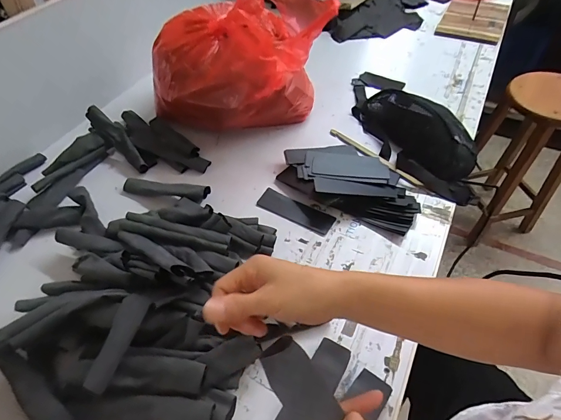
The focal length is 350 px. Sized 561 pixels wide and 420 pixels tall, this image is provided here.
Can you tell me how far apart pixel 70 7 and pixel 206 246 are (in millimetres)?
972

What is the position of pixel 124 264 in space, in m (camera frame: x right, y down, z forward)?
(-0.216, 0.075, 0.480)

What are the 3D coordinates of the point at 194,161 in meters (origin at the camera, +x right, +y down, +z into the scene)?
(-0.183, -0.104, 0.738)

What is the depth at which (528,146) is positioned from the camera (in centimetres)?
127.4

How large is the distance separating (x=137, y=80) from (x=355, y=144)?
0.881 meters

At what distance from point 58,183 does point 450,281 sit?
0.738 m

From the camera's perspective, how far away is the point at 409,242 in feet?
2.005

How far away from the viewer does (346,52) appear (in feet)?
3.491

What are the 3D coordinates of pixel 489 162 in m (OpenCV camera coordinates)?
(1.135, -0.260, 1.891)

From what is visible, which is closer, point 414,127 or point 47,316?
point 47,316

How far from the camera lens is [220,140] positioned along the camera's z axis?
78.2 cm

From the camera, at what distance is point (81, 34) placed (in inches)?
43.33

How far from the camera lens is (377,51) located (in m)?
1.068

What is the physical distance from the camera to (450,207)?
2.160ft

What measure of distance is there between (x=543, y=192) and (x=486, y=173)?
0.231 meters

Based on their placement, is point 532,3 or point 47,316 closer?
point 47,316

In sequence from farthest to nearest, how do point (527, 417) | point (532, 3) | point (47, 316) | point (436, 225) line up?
point (532, 3) > point (436, 225) > point (47, 316) > point (527, 417)

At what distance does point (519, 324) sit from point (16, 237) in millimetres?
775

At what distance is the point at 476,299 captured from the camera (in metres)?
0.342

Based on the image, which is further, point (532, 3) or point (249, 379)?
point (532, 3)

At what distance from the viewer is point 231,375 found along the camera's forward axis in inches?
18.07

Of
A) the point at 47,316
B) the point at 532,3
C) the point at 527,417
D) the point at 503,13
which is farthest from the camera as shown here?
the point at 532,3

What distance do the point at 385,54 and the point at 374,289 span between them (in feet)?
3.050
